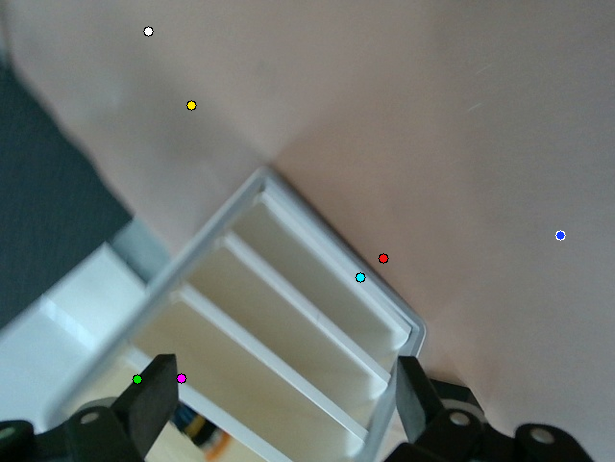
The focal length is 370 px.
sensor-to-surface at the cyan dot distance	44 centimeters
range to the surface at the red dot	42 centimeters
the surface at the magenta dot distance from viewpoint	32 centimeters
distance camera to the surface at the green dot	13 centimeters
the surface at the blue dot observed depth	28 centimeters
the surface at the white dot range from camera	36 centimeters
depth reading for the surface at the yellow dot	40 centimeters
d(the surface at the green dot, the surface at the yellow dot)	34 centimeters
